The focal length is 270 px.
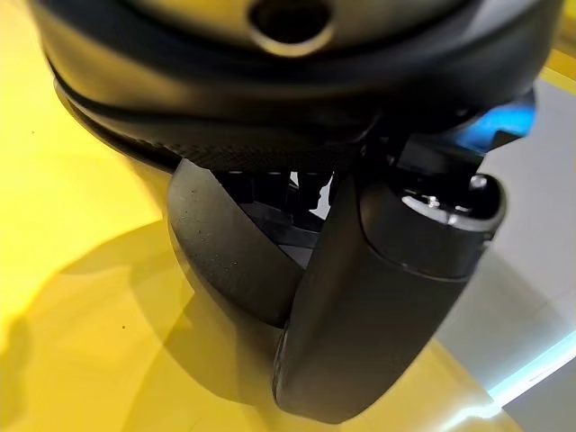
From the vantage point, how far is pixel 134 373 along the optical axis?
98 mm

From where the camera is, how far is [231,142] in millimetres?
58

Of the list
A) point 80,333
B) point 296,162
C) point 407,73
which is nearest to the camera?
point 407,73

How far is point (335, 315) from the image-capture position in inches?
2.65

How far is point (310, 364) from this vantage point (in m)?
0.08

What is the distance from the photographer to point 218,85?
0.05 metres

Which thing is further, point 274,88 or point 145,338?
point 145,338

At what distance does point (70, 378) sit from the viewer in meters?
0.09

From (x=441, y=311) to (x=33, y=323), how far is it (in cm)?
13.0

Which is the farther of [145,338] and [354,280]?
[145,338]

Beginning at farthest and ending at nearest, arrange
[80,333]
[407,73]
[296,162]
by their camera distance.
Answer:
[80,333], [296,162], [407,73]

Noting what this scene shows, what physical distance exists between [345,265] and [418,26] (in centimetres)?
4.4

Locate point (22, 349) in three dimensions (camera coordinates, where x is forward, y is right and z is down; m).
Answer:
(0.089, -0.092, 0.041)

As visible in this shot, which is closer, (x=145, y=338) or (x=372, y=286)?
(x=372, y=286)

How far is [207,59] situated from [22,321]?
0.369ft

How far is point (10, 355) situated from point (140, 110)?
3.79 inches

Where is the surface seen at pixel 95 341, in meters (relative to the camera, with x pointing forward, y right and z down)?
(0.099, -0.074, 0.042)

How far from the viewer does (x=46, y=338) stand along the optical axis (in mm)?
94

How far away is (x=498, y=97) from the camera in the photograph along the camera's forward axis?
0.05 meters

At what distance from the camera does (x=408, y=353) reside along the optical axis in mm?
70

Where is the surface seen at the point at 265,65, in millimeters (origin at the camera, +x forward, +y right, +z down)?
(44, -6, -26)

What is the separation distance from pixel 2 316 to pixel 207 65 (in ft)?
0.38

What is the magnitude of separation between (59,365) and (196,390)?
46 mm
